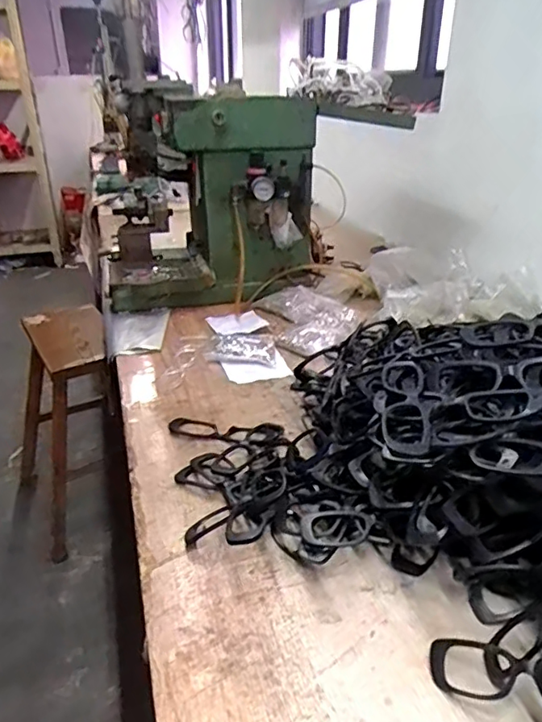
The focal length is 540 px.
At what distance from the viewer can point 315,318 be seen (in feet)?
3.890

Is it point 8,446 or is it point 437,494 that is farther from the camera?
point 8,446

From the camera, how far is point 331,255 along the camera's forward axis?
166.7cm

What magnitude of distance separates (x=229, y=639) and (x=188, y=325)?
30.97 inches

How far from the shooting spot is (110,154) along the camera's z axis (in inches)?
103.16

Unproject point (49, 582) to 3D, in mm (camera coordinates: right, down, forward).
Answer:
(-729, 729, 1773)

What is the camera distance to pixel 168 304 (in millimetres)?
1302

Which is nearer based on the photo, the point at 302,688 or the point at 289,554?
the point at 302,688

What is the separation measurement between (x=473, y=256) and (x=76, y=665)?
152.9 cm

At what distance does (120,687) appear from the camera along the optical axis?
4.726 ft

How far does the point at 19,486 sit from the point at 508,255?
2053mm

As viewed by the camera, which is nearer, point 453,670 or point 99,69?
point 453,670

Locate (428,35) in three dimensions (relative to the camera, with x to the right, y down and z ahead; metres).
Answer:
(0.501, -1.036, 1.712)

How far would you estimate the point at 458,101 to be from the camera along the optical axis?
1393mm

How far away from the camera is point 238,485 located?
2.218ft

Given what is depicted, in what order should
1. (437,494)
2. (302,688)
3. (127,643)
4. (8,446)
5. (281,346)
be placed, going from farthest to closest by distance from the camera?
(8,446), (127,643), (281,346), (437,494), (302,688)

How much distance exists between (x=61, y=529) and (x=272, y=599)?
148.8 centimetres

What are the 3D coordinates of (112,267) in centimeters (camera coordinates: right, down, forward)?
(-41.1, -24.4, 139.8)

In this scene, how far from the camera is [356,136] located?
150.1 cm

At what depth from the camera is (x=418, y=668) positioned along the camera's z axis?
47.6cm

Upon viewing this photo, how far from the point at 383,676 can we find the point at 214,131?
3.199 feet

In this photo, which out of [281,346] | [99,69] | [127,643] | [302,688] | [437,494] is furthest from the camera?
[99,69]

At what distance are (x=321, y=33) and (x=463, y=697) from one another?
2663mm
